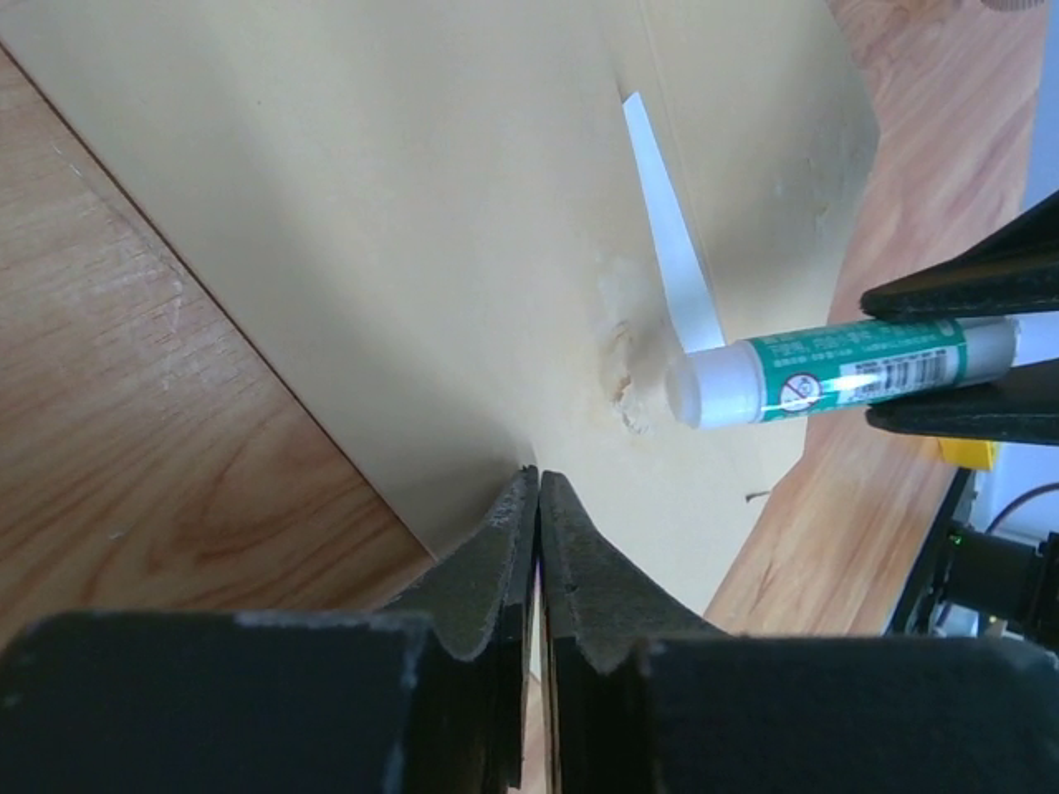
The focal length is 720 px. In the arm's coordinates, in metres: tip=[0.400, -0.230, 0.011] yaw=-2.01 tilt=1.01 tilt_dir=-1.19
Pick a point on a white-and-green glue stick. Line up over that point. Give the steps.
White-and-green glue stick: at (814, 371)
Going straight down, the gripper lands at: (518, 482)
Gap right in the image ≈ 0.045 m
Gap up in the image ≈ 0.023 m
Image right, in the arm's axes = (cos(yaw), sin(yaw)) = (cos(-2.01), sin(-2.01)) = (-0.425, -0.905)
Image up, in the arm's axes = (-sin(yaw), cos(yaw)) = (0.905, -0.425)
Move = gap right · image right + gap up · image up = 0.045 · (-0.425, -0.905) + 0.023 · (0.905, -0.425) = (0.002, -0.050) m
New position = tip + move = (0.400, -0.230) + (0.002, -0.050) = (0.402, -0.280) m
Length of the move = √(0.002² + (-0.050)²) = 0.050 m
Lined up to begin with (within 0.02 m)? 0.050 ≥ 0.02, so no
